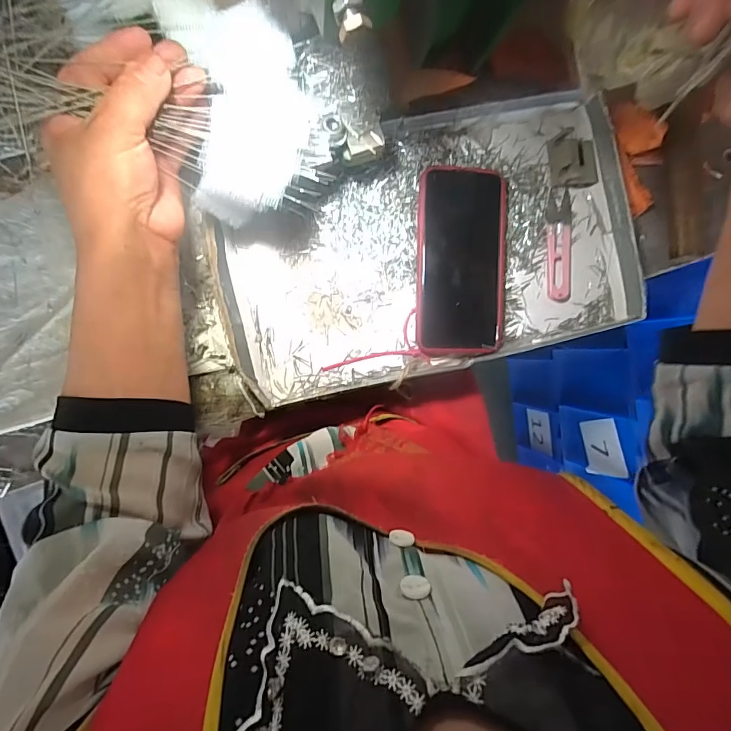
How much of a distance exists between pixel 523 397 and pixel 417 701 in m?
0.993

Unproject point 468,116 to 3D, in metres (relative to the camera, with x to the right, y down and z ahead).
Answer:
(0.087, -0.212, 0.371)

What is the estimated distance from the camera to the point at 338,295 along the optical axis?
38.5 centimetres

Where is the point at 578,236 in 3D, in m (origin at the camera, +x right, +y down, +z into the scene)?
(0.202, -0.123, 0.414)

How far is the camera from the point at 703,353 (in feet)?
0.910

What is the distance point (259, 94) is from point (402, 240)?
15.7 centimetres

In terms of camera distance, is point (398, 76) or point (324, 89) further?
point (398, 76)

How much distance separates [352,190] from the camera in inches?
14.89

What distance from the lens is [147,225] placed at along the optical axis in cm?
25.4

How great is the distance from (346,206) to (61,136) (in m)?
0.206

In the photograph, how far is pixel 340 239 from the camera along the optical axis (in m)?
0.382

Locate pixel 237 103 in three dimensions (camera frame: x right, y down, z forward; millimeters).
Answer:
(-85, -174, 289)

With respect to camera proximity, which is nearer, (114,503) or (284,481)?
(114,503)

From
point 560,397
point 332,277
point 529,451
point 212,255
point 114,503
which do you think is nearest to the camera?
point 114,503

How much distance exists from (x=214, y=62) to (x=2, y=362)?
287 millimetres

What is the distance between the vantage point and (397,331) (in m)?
0.394

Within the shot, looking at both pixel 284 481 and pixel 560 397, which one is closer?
pixel 284 481

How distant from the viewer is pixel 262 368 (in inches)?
14.90

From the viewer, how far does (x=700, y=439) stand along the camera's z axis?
278 mm

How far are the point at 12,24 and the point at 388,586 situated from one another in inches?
13.98

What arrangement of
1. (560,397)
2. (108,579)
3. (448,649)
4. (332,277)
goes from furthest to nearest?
1. (560,397)
2. (332,277)
3. (108,579)
4. (448,649)

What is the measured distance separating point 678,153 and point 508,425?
0.804 metres

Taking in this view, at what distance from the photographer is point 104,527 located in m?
0.239
